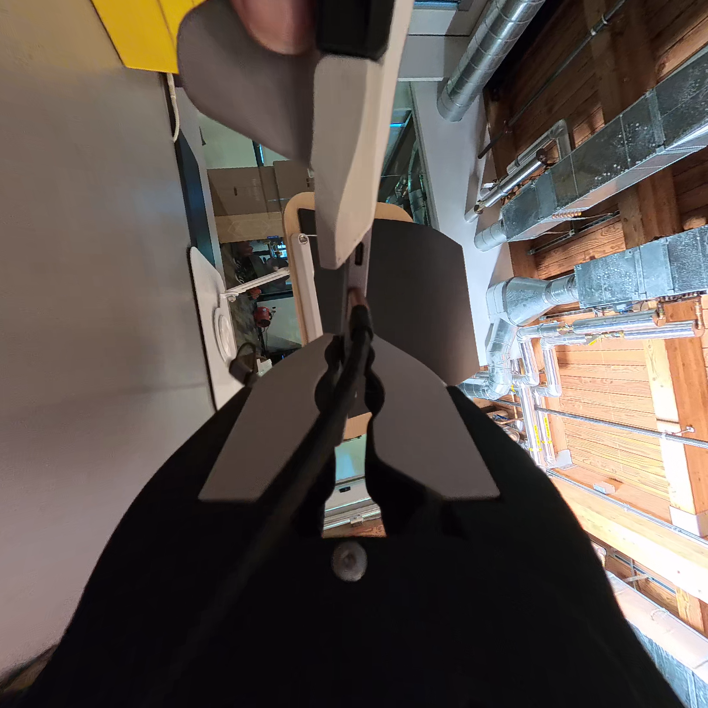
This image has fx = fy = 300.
**Question:** How far from the camera would you say the plug at (x=358, y=297) is?
**Answer:** around 0.115 m

**Question:** Depth to pixel (x=0, y=382), please.
**Answer:** around 0.114 m

**Question:** Would you say pixel (x=527, y=357) lies more than 4 m from where the camera is?
**Answer:** no

**Question:** What's the distance to pixel (x=435, y=26) from the camera position?
**Answer:** around 2.773 m

**Question:** Tell me which of pixel (x=62, y=251) and pixel (x=414, y=426) is more distant from the lens.
**Answer:** pixel (x=62, y=251)

**Question:** please estimate depth for pixel (x=0, y=31)
**Answer:** around 0.142 m

**Question:** is the camera less than 0.99 m away from pixel (x=592, y=120)
**Answer:** no

